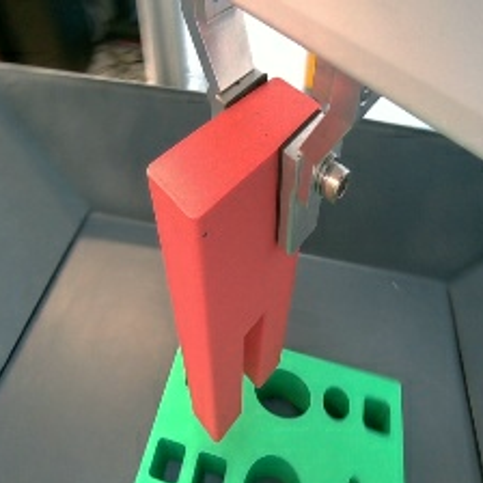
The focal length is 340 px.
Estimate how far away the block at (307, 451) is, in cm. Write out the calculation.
Actual size: about 23.5 cm
Edge pixels: (145, 451), (402, 451)
Size in the image = 402 - 145 = 257 px
Distance from the camera = focal length * actual size / size in the image = 340 * 23.5 / 257 = 31.1 cm
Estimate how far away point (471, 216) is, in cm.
41.3
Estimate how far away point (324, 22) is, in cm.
7.6
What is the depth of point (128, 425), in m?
0.36
